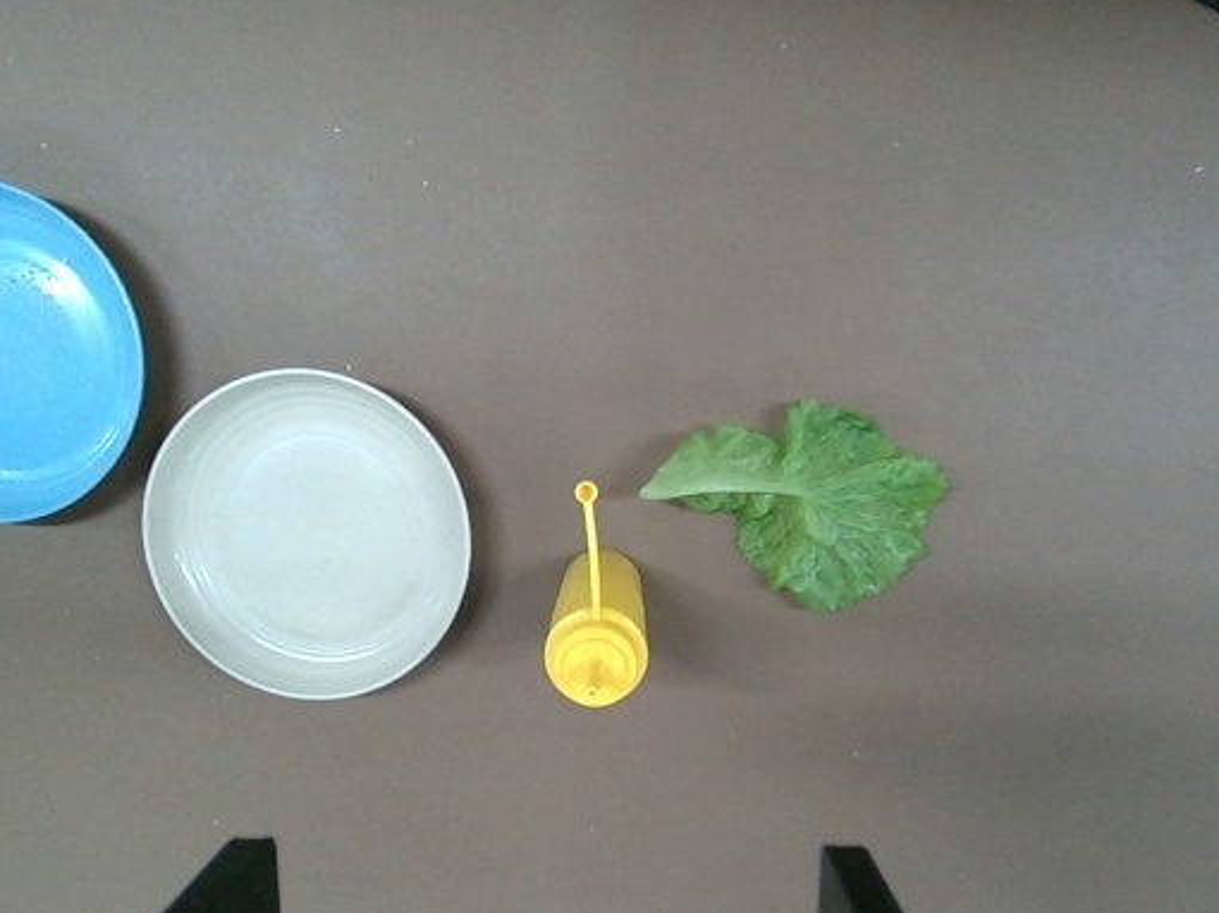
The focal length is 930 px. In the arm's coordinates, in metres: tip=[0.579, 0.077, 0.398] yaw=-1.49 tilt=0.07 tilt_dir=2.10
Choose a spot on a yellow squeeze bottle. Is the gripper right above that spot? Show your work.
Yellow squeeze bottle: at (598, 639)
Where the gripper would land: (633, 532)
Error right in the image ≈ -0.010 m
Error up in the image ≈ -0.026 m
Image right, in the arm's axes = (cos(yaw), sin(yaw)) = (cos(-1.49), sin(-1.49)) = (0.081, -0.997)
Image up, in the arm's axes = (-sin(yaw), cos(yaw)) = (0.997, 0.081)
Move = error right × image right + error up × image up = -0.010 × (0.081, -0.997) + (-0.026) × (0.997, 0.081) = (-0.027, 0.008) m
Goal = tip + move = (0.579, 0.077) + (-0.027, 0.008) = (0.552, 0.085) m
Length of the move = √((-0.027)² + 0.008²) = 0.028 m
Lined up (within 0.02 m)? 0.028 ≥ 0.02, so no
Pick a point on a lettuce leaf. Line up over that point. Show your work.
Lettuce leaf: at (828, 500)
Where the gripper would land: (633, 532)
Error right in the image ≈ 0.112 m
Error up in the image ≈ 0.021 m
Image right, in the arm's axes = (cos(yaw), sin(yaw)) = (cos(-1.49), sin(-1.49)) = (0.081, -0.997)
Image up, in the arm's axes = (-sin(yaw), cos(yaw)) = (0.997, 0.081)
Move = error right × image right + error up × image up = 0.112 × (0.081, -0.997) + 0.021 × (0.997, 0.081) = (0.030, -0.110) m
Goal = tip + move = (0.579, 0.077) + (0.030, -0.110) = (0.609, -0.033) m
Length of the move = √(0.030² + (-0.110)²) = 0.114 m
Lined up before moving (within 0.02 m)? 0.114 ≥ 0.02, so no
